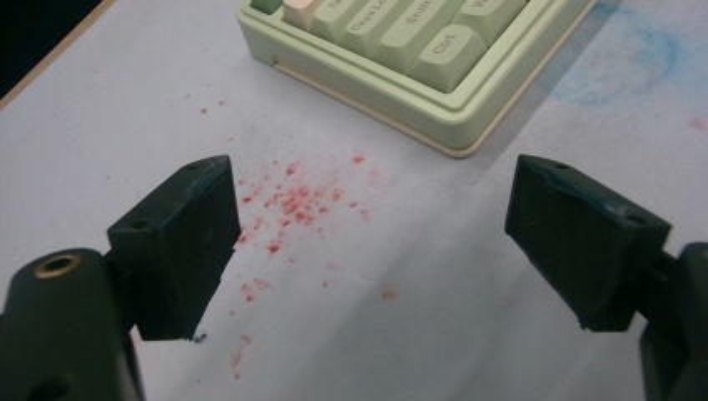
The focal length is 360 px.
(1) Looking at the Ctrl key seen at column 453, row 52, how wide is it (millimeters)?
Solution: 22 mm.
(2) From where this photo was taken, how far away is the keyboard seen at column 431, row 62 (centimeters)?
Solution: 12.2 cm.
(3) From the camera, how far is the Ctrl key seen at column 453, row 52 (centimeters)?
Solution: 12.0 cm.
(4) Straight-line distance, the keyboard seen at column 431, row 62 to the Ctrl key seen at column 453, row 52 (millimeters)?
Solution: 8 mm.
